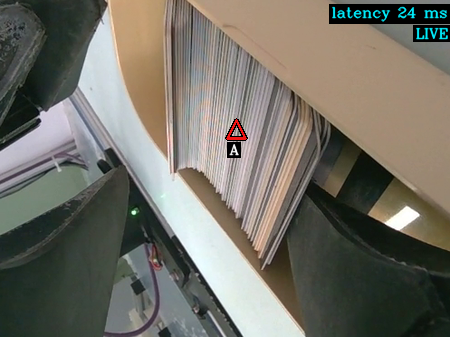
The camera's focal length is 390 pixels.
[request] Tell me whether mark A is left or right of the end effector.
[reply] Mark A? right.
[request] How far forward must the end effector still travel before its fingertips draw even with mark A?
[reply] About 0.7 centimeters along the axis.
